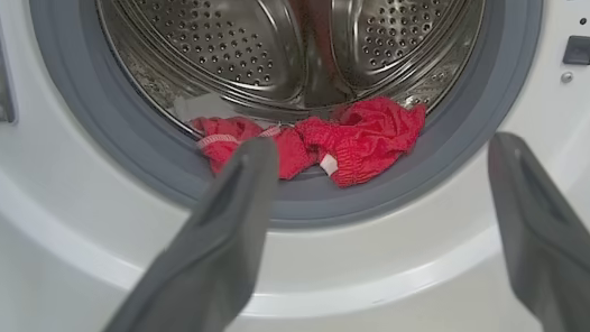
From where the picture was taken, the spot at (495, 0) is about 34.9 centimeters away.
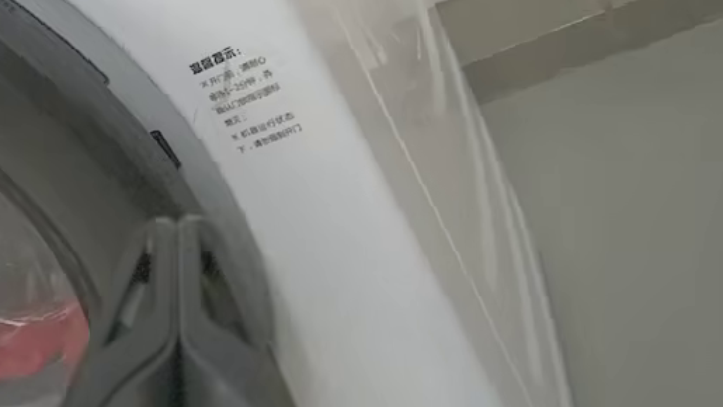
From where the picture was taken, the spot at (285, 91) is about 26.8 centimeters away.
